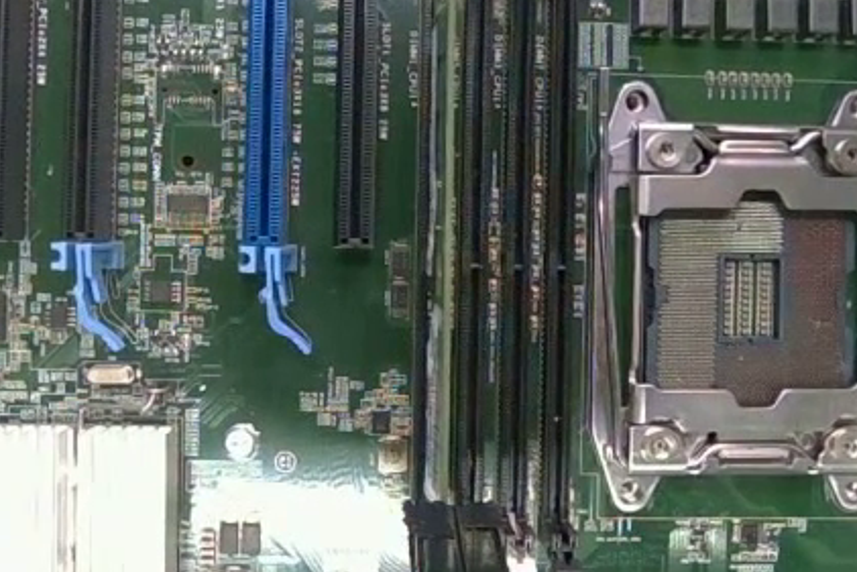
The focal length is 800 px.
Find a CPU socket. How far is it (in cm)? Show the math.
Position in the image: (750, 308)
Edge pixels: (758, 127), (758, 473)
Size in pixels = 473 - 127 = 346 px
Real size ~ 8.3 cm
Distance = focal length * real size / size in pixels = 800 * 8.3 / 346 = 19.2 cm
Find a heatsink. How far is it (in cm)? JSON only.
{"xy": [72, 538], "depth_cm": 18.0}
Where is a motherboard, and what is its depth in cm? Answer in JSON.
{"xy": [306, 139], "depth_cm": 19.2}
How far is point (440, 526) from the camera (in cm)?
12.8
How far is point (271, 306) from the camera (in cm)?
17.8
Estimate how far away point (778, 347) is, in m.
0.193
